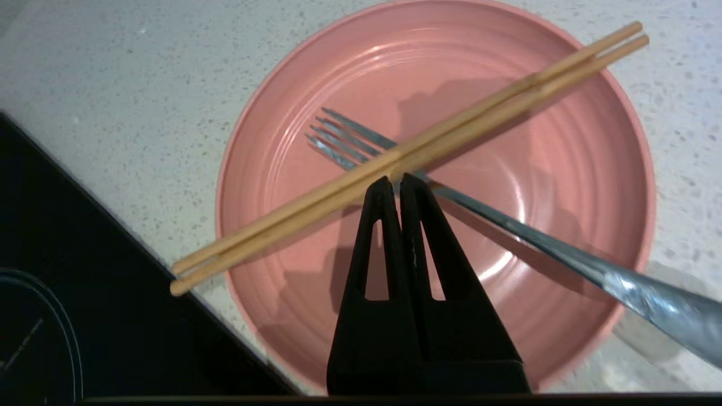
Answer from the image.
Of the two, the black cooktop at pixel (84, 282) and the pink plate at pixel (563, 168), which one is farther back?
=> The black cooktop.
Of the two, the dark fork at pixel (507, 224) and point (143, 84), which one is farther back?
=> Point (143, 84).
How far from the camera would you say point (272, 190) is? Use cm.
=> 20.7 centimeters.
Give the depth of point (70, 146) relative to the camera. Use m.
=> 0.269 meters.
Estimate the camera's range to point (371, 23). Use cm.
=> 19.5 centimeters.
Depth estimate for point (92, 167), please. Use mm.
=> 259 millimeters.
